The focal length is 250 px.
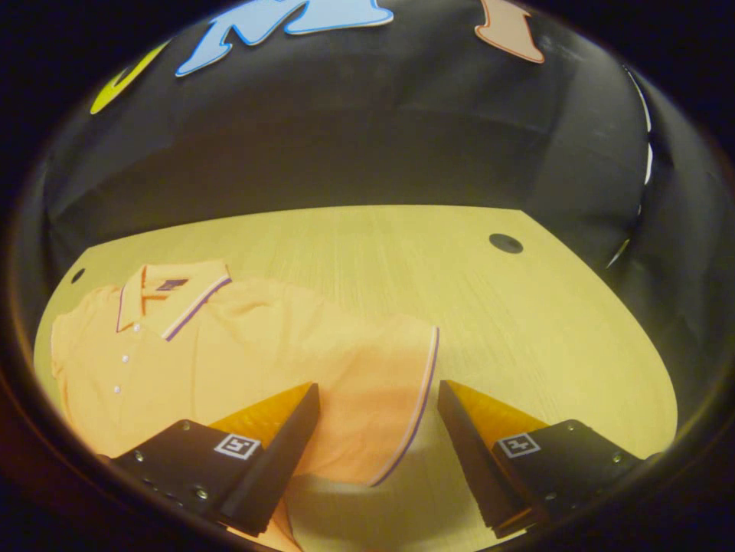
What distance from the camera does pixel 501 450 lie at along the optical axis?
0.056 metres

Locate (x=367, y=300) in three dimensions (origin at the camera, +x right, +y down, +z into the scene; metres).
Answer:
(0.000, 0.025, 0.215)

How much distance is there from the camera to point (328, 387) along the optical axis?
15.0cm

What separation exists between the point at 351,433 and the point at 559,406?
0.161m

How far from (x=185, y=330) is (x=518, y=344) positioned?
30.1cm

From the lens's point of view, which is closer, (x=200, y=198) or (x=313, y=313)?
(x=313, y=313)

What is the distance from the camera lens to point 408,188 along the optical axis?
1.244 ft

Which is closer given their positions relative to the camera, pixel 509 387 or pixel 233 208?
pixel 509 387

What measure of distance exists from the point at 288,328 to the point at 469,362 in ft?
0.482

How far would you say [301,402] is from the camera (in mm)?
114

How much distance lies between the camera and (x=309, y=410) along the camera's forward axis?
11.7cm

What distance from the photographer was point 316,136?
29.4cm

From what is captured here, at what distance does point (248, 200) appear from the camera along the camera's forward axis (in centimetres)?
35.6

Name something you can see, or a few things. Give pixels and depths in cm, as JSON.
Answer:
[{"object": "sleeve", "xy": [387, 391], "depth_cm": 14.4}, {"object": "table", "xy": [540, 322], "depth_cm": 19.0}, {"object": "shirt", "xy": [249, 345], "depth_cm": 17.2}]

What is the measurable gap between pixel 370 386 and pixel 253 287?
15.7 centimetres

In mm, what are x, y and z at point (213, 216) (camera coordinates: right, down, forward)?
(-276, -122, 364)

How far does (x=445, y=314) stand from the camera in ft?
0.663
